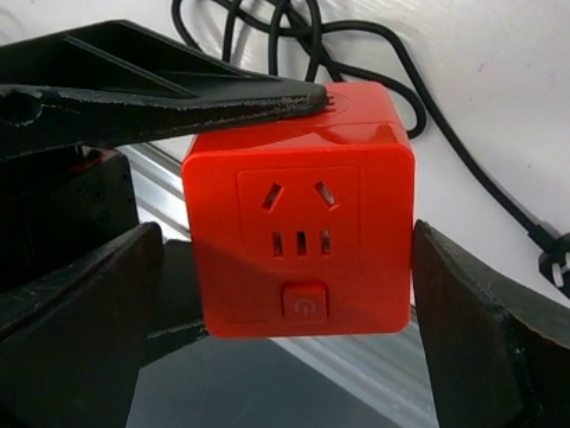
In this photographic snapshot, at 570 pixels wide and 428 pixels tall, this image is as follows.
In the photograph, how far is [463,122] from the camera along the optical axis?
371mm

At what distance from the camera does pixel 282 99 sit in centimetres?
15.0

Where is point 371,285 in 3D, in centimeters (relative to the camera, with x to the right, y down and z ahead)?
(2.3, 1.9, 14.8)

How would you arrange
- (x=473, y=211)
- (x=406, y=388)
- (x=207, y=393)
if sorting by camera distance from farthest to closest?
1. (x=207, y=393)
2. (x=406, y=388)
3. (x=473, y=211)

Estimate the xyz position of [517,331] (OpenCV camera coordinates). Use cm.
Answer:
(3.3, 1.7, 7.8)

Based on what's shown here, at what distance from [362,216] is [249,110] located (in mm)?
42

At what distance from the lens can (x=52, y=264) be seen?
7.12 inches

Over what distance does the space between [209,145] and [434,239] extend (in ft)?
0.198

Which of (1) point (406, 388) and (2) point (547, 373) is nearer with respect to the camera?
(2) point (547, 373)

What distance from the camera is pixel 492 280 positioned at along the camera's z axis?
4.04 inches

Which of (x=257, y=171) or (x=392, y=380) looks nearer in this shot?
(x=257, y=171)

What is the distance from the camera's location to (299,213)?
0.460ft

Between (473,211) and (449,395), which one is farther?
(473,211)

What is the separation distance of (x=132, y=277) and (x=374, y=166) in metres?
0.063

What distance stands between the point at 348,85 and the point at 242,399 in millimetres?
411

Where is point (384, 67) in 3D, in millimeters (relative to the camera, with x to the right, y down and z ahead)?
(71, -104, 379)

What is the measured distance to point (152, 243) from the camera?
5.68 inches

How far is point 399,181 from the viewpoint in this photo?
135mm

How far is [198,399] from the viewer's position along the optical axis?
54.9cm

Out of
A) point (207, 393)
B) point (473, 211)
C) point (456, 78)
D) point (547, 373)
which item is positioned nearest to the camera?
point (547, 373)

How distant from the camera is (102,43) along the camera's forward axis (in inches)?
6.93

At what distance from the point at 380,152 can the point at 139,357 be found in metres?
0.077

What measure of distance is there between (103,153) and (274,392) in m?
0.365
